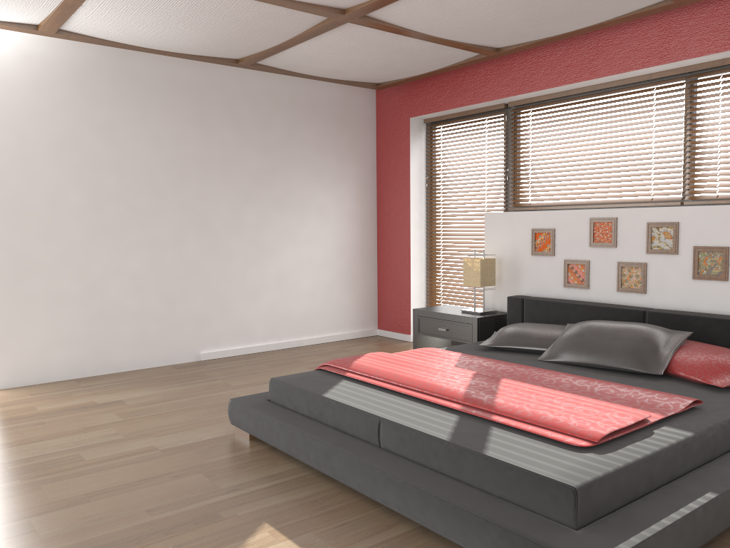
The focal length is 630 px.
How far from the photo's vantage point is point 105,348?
4.78 m

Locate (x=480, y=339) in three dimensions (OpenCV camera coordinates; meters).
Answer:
(0.85, 0.48, 4.66)

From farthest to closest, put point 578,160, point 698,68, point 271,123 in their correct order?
point 271,123
point 578,160
point 698,68

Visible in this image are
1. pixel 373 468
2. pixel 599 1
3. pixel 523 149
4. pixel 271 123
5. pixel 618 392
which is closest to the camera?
pixel 373 468

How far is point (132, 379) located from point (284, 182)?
2138mm

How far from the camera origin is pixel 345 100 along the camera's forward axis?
602 centimetres

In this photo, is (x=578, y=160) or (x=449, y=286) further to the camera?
(x=449, y=286)

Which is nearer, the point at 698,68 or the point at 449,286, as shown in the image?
the point at 698,68

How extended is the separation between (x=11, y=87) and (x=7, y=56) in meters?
0.21

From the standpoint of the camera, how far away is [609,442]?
228 centimetres

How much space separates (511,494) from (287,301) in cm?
388

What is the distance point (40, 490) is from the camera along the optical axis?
2.66 meters

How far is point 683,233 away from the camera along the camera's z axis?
12.7ft

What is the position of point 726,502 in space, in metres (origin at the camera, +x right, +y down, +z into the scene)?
(1.22, 0.77, 2.14)

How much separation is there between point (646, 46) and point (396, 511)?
11.1 ft

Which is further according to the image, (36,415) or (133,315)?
(133,315)

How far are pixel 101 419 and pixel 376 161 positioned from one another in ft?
12.0

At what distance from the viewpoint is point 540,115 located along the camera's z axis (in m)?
4.95

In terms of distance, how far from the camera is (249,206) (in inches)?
215

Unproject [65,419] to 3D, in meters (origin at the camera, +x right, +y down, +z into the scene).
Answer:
(-1.73, 0.84, 3.65)

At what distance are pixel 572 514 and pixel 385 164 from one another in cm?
467

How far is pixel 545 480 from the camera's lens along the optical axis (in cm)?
197

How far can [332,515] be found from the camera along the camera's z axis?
241 cm
